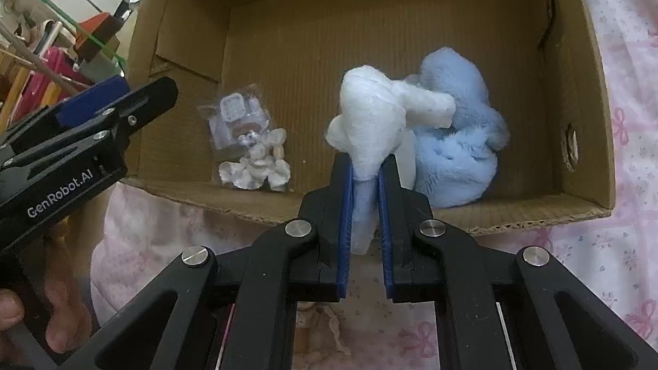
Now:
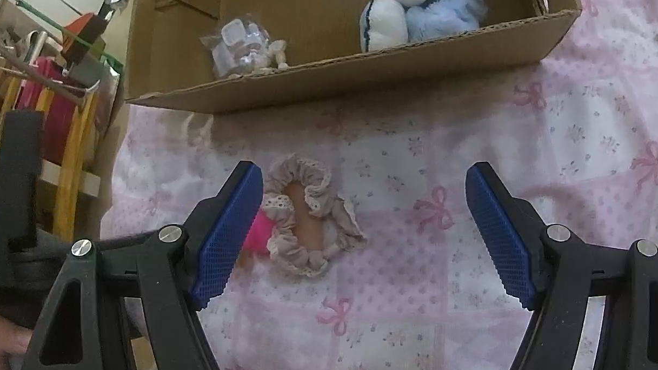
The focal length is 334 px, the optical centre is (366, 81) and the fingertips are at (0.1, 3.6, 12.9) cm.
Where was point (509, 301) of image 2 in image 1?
out of view
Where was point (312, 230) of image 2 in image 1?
[298, 335]
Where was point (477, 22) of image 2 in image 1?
[495, 158]
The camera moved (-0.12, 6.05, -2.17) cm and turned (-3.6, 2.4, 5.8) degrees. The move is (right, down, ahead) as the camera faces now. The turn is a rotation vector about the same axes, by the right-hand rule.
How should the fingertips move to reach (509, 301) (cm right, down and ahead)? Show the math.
Match in image 1: out of view, so can't triangulate
Depth ≈ 13.4 cm
Right of the camera ≈ 7.5 cm
Down from the camera ≈ 11.5 cm
Offset = (right, down, depth) − fingertips = (7.5, 11.5, 13.4) − (0.1, 3.6, 12.9) = (7.4, 7.9, 0.5) cm
Between the fingers? no
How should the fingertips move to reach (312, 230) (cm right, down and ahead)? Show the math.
Match in image 1: (298, 335)
Lens distortion: too large to triangulate
Depth ≈ 18.8 cm
Right of the camera ≈ -3.3 cm
Down from the camera ≈ 9.2 cm
Offset = (right, down, depth) − fingertips = (-3.3, 9.2, 18.8) − (0.1, 3.6, 12.9) = (-3.4, 5.6, 5.9) cm
Between the fingers? no
